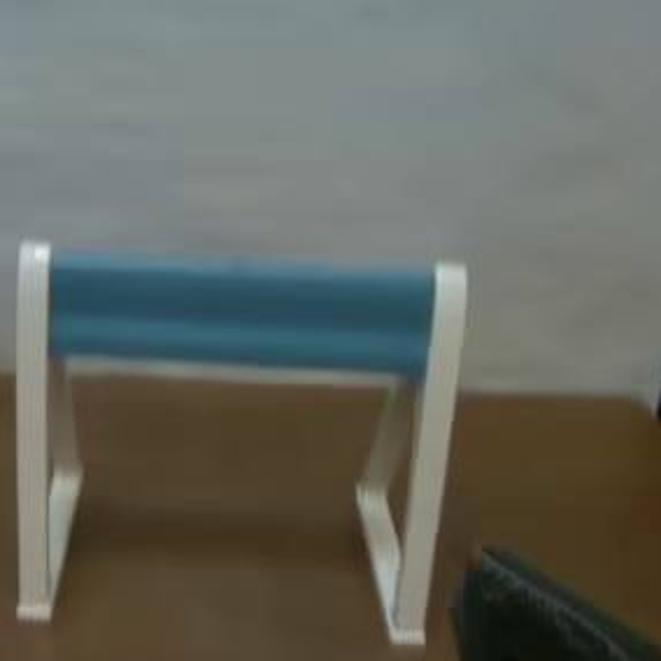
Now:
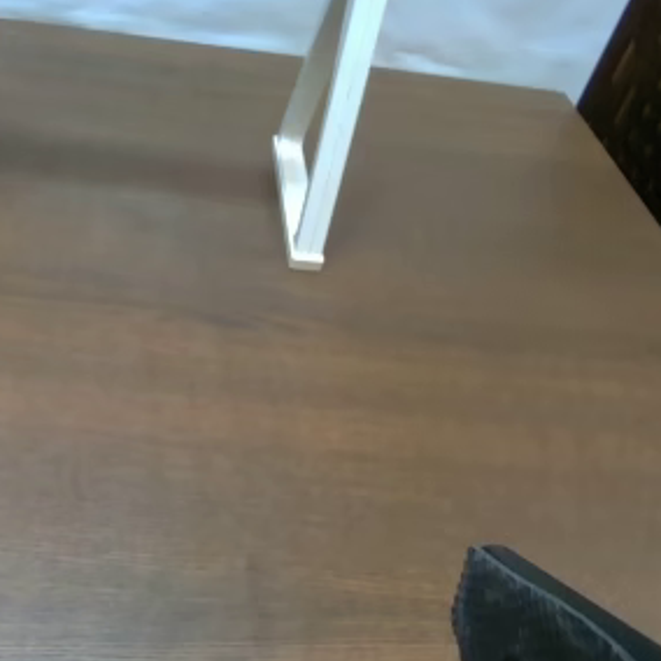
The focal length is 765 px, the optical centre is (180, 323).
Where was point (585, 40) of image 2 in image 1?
[652, 349]
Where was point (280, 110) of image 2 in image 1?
[361, 456]
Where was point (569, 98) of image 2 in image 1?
[648, 403]
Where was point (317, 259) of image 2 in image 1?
[419, 638]
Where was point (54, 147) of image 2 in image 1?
[146, 518]
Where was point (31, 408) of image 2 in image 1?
out of view
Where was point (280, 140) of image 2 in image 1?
[363, 492]
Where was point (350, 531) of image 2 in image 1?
out of view
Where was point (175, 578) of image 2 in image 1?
out of view
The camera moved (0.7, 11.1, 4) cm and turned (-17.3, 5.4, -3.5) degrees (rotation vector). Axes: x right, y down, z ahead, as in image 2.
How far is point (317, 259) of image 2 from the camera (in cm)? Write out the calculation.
In image 1: (419, 638)
Lens distortion: small
Without the rotation = (419, 638) rotated by (17.3, -5.4, 3.5) degrees = (316, 397)
Disparity in y = 397 - 259 = 138 px
Pixels from centre = 397 - 323 = 74 px
Depth = (focal length * move down - pixels from centre * move ahead) / disparity = (765 * 11.1 - 74 * 4) / 138 = (8491.5 - 296) / 138 = 8195.5 / 138 = 59.4 cm
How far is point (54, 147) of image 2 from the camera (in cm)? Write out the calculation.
In image 1: (146, 518)
Lens distortion: small
Without the rotation = (146, 518) rotated by (17.3, -5.4, 3.5) degrees = (70, 279)
Disparity in y = 279 - 147 = 132 px
Pixels from centre = 279 - 323 = -44 px
Depth = (focal length * move down - pixels from centre * move ahead) / disparity = (765 * 11.1 - (-44) * 4) / 132 = (8491.5 - (-176)) / 132 = 8667.5 / 132 = 65.7 cm
